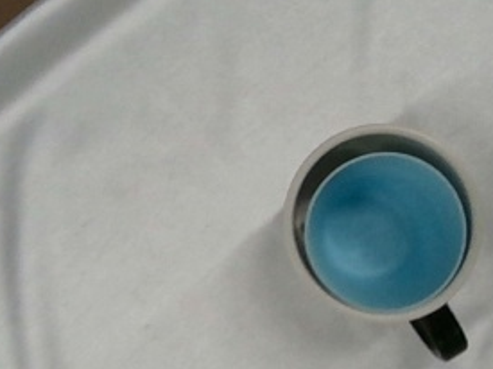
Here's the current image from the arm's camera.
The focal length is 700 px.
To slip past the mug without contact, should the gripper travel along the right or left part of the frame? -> left
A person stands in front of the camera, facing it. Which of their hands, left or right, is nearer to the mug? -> left
